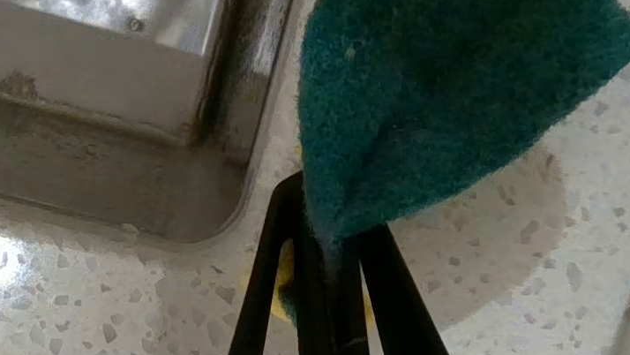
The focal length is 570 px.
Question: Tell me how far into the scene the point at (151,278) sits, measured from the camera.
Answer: 13.0 cm

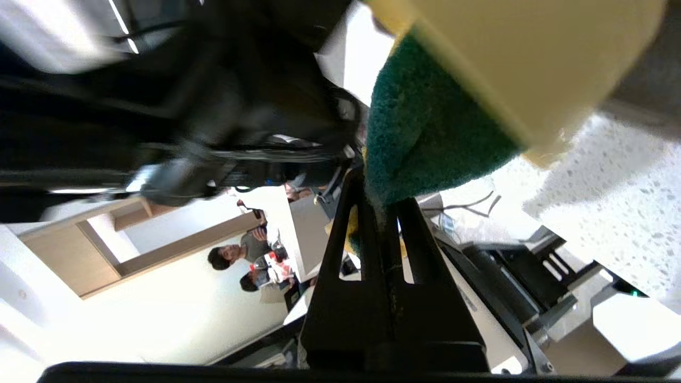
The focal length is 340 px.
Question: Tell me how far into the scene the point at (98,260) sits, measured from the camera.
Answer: 313.5 cm

